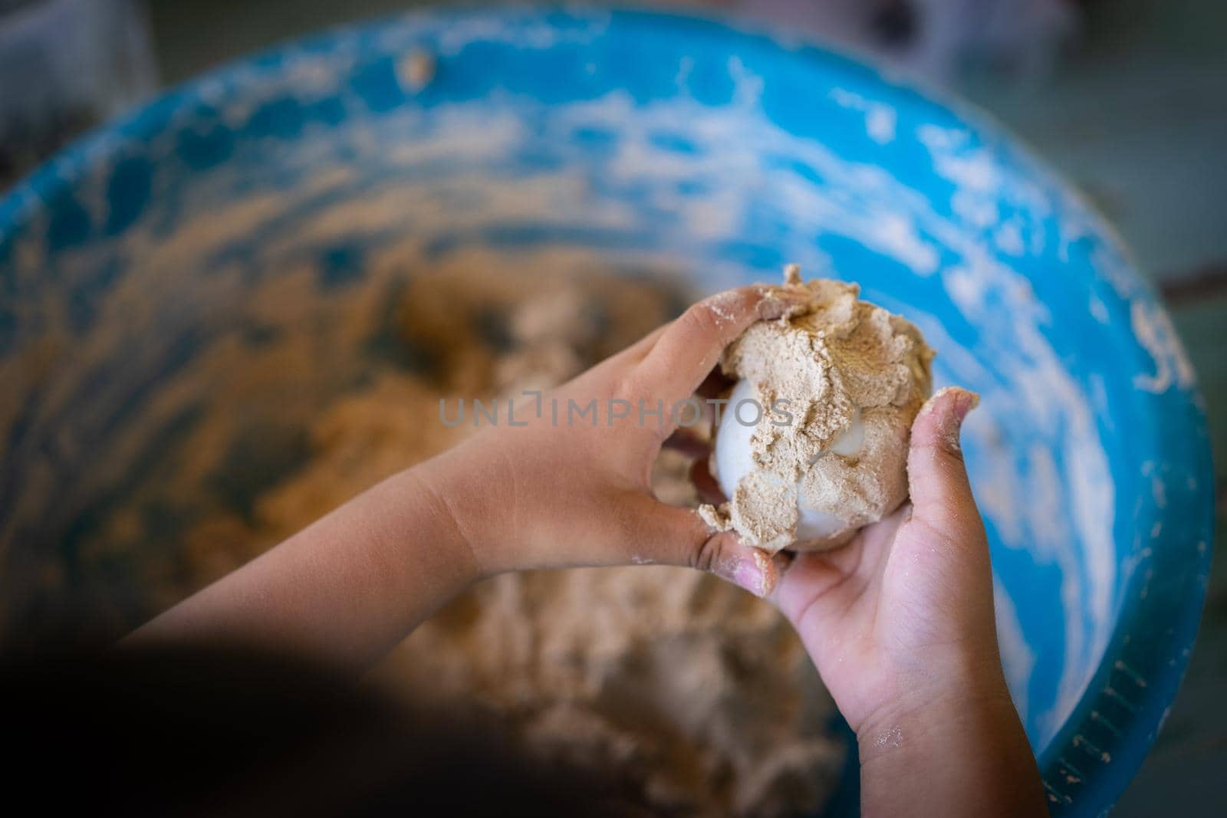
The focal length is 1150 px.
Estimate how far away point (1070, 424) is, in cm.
41.0
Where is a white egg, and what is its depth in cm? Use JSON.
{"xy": [744, 455], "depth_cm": 32.1}
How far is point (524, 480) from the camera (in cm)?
32.3
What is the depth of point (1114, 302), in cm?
38.4
